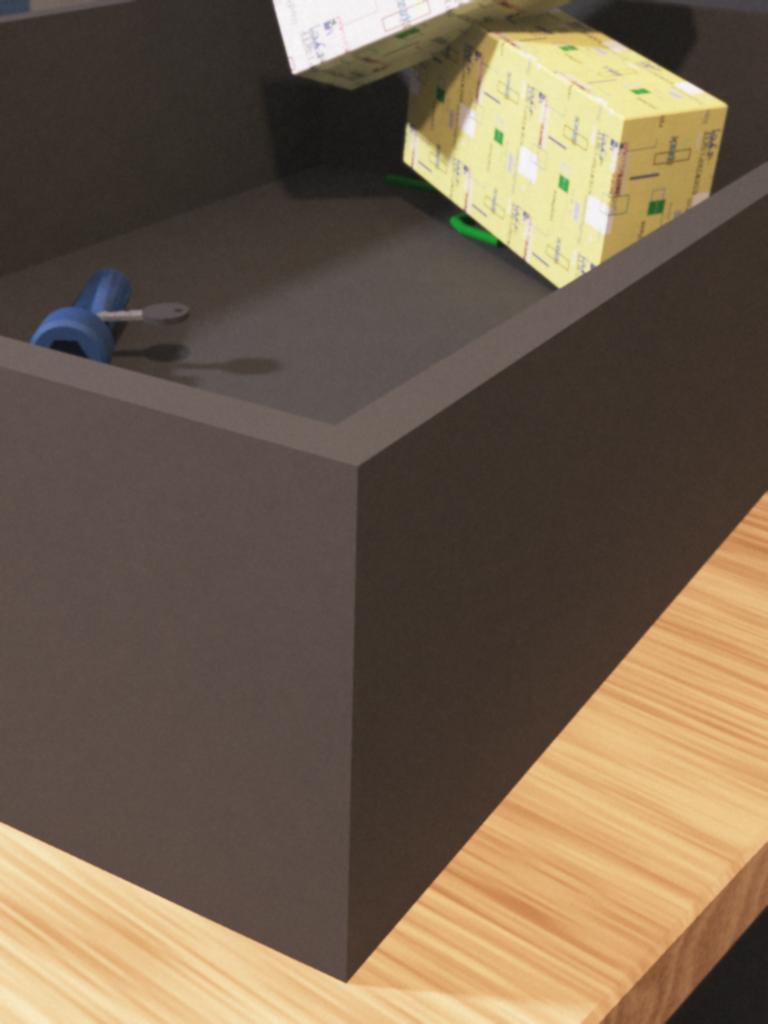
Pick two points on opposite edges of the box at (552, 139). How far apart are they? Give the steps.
Actual size ≈ 11.2 cm
Opposite edges: (483, 225), (627, 48)
Size in pixels = √((627 - 483)² + (225 - 48)²) = 228 px
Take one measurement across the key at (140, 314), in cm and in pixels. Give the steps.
Actual size ≈ 3.8 cm
Opposite edges: (97, 314), (188, 314)
Size in pixels = 188 - 97 = 91 px
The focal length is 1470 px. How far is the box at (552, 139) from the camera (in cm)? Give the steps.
Distance from the camera = focal length · actual size / size in pixels = 1470 · 11.2 / 228 = 72.2 cm
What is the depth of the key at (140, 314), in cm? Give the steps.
Distance from the camera = focal length · actual size / size in pixels = 1470 · 3.8 / 91 = 61.4 cm
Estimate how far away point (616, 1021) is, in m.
0.312
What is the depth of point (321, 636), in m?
0.275
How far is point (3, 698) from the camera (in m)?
0.333
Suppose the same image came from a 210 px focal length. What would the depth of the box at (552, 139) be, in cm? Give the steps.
Distance from the camera = focal length · actual size / size in pixels = 210 · 11.2 / 228 = 10.3 cm
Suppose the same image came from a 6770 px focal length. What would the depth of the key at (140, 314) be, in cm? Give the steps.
Distance from the camera = focal length · actual size / size in pixels = 6770 · 3.8 / 91 = 282.7 cm
